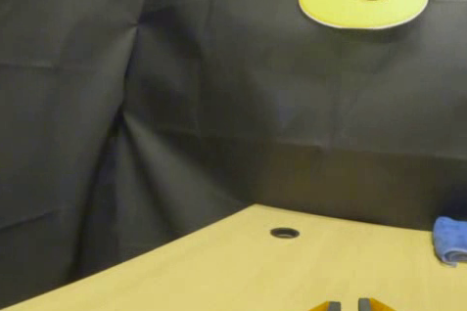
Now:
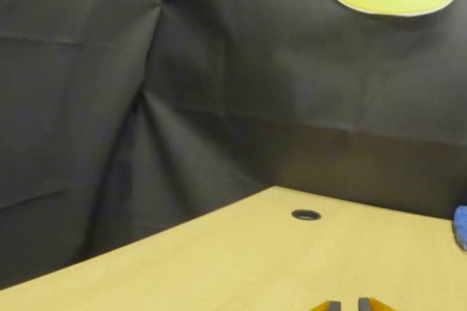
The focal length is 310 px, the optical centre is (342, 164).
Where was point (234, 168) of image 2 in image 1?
[214, 188]
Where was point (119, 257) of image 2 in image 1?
[105, 281]
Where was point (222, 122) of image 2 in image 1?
[200, 142]
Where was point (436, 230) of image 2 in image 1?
[415, 242]
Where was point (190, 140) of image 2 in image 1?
[170, 160]
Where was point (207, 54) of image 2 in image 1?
[182, 74]
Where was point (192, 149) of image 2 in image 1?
[172, 169]
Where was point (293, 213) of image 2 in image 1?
[272, 231]
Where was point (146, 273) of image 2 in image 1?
[130, 296]
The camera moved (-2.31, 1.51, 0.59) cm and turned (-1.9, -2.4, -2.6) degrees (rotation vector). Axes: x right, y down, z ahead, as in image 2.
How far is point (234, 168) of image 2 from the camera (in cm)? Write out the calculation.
Match in image 1: (214, 188)
Lens distortion: too large to triangulate
Depth ≈ 77.3 cm
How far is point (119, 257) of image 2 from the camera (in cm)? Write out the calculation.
Match in image 1: (105, 281)
Lens distortion: too large to triangulate
Depth ≈ 29.6 cm
